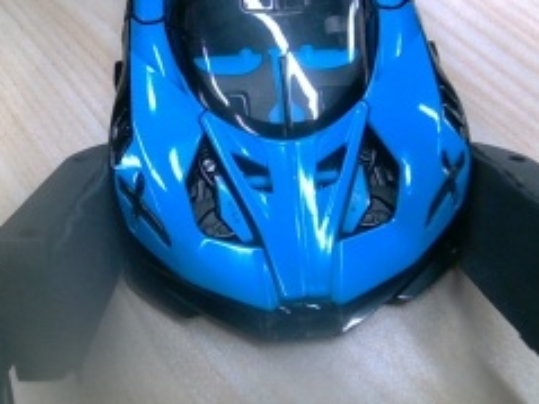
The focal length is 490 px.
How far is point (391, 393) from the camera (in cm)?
9.0
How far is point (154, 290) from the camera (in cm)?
9.3
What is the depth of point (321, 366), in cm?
9.2
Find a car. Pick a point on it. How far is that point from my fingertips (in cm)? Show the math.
Where the fingertips would meet: at (286, 174), depth ≈ 11.2 cm
Car: at (289, 143), depth ≈ 7.9 cm
Ahead = object depth - fingertip depth = 7.9 - 11.2 = -3.3 cm
Right of the fingertips ≈ -0.2 cm
Down from the fingertips ≈ -0.7 cm
Total distance = √(ahead² + right² + down²) = √((-3.3)² + (-0.2)² + (-0.7)²) = 3.4 cm
